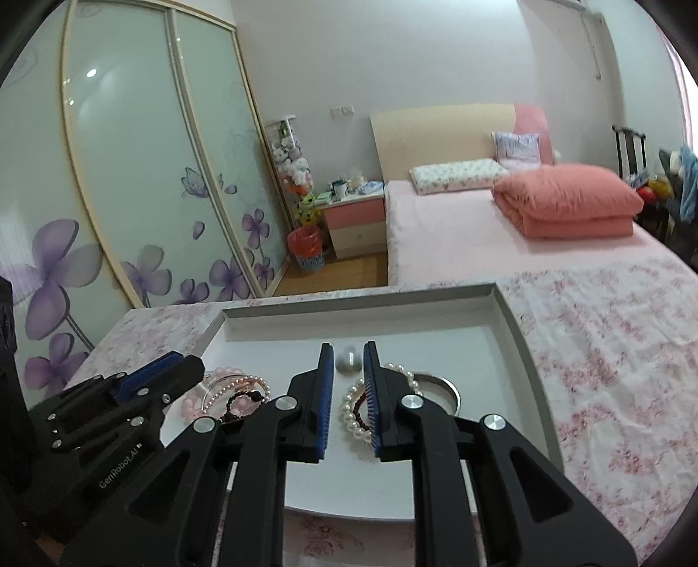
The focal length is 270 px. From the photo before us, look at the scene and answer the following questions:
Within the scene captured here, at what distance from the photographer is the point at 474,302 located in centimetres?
25.1

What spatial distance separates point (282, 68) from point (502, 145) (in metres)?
1.803

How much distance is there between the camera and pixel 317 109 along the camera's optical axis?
5.839ft

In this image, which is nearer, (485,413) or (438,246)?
(485,413)

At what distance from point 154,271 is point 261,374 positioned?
1017 mm

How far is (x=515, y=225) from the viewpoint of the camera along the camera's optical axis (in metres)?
1.025

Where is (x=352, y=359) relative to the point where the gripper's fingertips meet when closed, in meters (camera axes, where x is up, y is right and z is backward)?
(-0.035, 0.002, -0.117)

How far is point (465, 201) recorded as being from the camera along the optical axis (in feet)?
4.448

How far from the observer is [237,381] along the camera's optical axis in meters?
0.228

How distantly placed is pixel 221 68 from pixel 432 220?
1814 millimetres

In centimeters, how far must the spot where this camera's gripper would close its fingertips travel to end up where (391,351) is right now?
12.6

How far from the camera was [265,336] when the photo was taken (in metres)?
0.303

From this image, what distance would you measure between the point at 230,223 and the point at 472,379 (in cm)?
155.8

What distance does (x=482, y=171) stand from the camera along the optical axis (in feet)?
4.858

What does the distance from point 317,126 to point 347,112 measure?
10.55 inches

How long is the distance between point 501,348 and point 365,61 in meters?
2.174

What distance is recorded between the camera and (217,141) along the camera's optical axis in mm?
1355

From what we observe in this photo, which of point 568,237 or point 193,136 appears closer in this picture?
point 568,237

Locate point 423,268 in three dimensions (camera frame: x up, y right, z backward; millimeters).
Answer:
(53, 264, -928)

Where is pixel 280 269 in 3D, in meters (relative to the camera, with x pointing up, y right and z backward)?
(0.108, -0.532, -2.064)

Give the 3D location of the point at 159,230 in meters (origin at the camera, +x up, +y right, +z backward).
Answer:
(0.237, -0.852, -0.977)

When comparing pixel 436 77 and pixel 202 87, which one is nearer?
pixel 202 87

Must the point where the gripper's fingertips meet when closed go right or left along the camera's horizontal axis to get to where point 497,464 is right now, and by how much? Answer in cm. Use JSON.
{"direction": "right", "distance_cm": 3.4}

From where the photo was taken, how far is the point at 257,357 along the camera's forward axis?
0.914 feet

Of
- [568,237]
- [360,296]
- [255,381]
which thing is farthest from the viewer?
[568,237]

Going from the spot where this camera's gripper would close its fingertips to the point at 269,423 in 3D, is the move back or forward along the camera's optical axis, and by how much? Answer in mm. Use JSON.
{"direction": "back", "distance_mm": 65}

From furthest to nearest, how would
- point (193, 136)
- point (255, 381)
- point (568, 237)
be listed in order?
point (193, 136) > point (568, 237) > point (255, 381)
